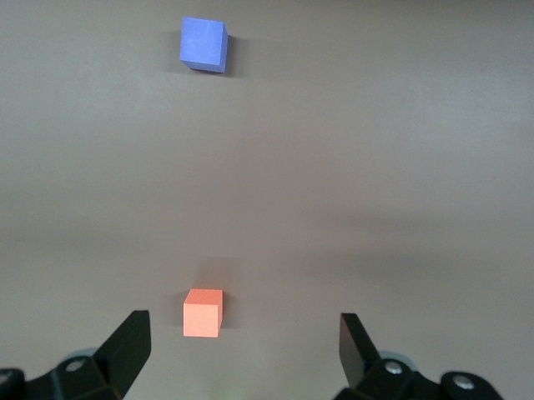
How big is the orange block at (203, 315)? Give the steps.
Actual size ≈ 8.3 cm
Edge pixels: (203, 289), (203, 337)
Size in pixels = 337 - 289 = 48 px
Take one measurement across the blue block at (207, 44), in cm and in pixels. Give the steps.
Actual size ≈ 6.7 cm
Edge pixels: (181, 42), (226, 46)
Size in pixels = √((226 - 181)² + (46 - 42)²) = 45 px
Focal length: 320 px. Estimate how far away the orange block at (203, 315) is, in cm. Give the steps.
Distance from the camera = focal length · actual size / size in pixels = 320 · 8.3 / 48 = 55.3 cm
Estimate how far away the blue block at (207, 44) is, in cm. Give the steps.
Distance from the camera = focal length · actual size / size in pixels = 320 · 6.7 / 45 = 47.6 cm
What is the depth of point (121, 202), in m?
0.574
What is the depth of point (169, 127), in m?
0.549
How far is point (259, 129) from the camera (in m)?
0.552
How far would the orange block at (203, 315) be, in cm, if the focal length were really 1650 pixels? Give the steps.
Distance from the camera = focal length · actual size / size in pixels = 1650 · 8.3 / 48 = 285.3 cm
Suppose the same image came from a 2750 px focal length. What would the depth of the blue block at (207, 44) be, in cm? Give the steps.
Distance from the camera = focal length · actual size / size in pixels = 2750 · 6.7 / 45 = 409.4 cm
